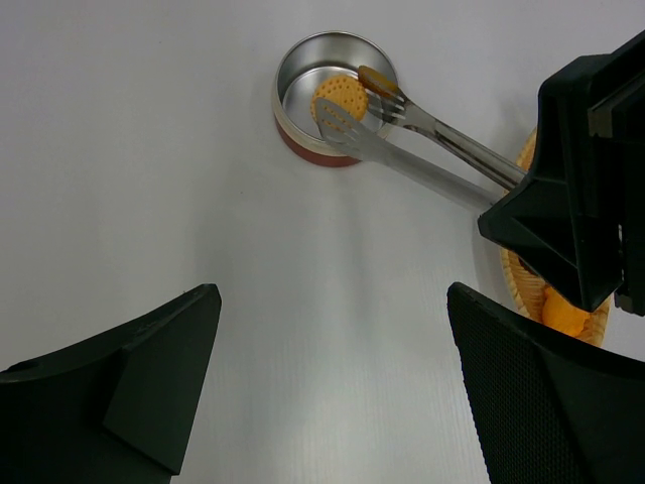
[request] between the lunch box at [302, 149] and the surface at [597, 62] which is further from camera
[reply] the lunch box at [302, 149]
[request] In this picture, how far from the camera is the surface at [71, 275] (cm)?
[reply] 33.9 cm
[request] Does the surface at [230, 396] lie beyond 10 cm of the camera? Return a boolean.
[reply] true
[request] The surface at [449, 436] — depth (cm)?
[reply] 34.4 cm
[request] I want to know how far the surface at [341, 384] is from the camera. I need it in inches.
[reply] 13.5 in
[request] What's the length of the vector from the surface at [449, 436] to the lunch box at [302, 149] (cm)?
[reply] 28.6 cm
